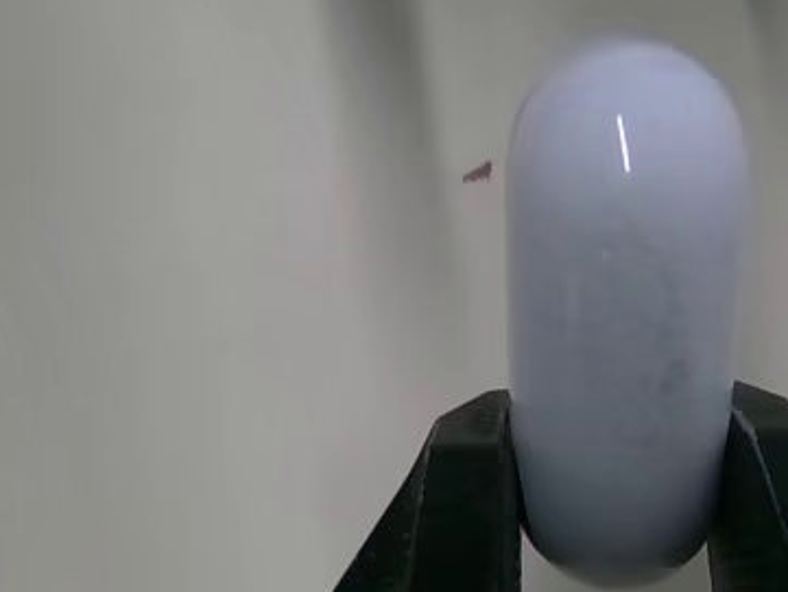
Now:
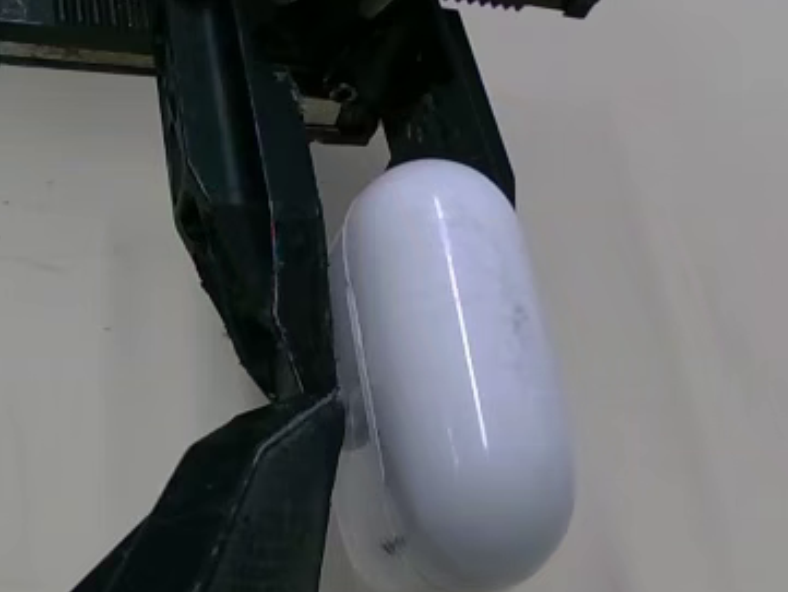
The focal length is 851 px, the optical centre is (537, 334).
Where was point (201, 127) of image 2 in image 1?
moved
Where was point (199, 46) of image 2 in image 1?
moved
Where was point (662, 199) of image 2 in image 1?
out of view
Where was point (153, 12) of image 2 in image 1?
out of view
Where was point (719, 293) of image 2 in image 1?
out of view
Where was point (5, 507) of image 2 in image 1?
out of view
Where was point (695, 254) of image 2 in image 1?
out of view
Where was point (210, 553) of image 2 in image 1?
on the gripper
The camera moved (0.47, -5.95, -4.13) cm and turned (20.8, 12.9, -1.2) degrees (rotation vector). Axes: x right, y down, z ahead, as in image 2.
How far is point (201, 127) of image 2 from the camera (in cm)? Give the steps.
In image 1: it moved, so can't triangulate
Depth by eye ≈ 11.6 cm
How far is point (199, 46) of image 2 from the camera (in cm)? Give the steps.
In image 1: it moved, so can't triangulate
Depth by eye ≈ 12.3 cm
